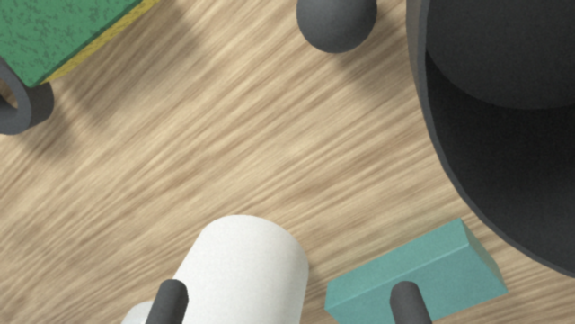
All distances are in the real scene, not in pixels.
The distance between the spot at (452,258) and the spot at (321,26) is 6 in.
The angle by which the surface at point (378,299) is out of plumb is 90 degrees.
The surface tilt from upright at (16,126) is 90 degrees.
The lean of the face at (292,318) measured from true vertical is 0 degrees.
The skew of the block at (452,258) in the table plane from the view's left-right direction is 42 degrees.
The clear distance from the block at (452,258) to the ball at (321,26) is 5 in.
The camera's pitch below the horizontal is 60 degrees.
